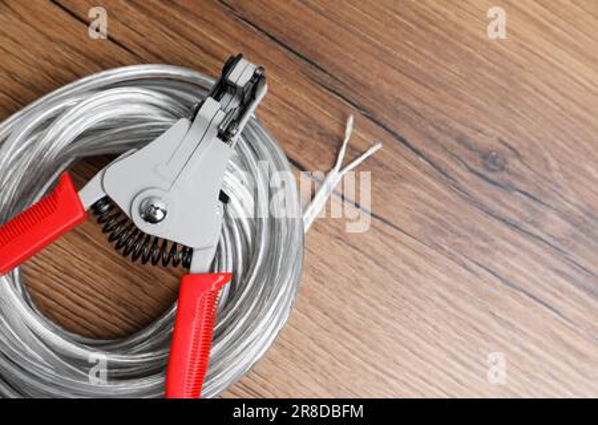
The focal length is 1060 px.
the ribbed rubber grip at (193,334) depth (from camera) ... 434 millimeters
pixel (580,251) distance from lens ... 519 millimeters
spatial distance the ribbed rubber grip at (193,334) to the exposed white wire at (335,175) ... 114 millimeters
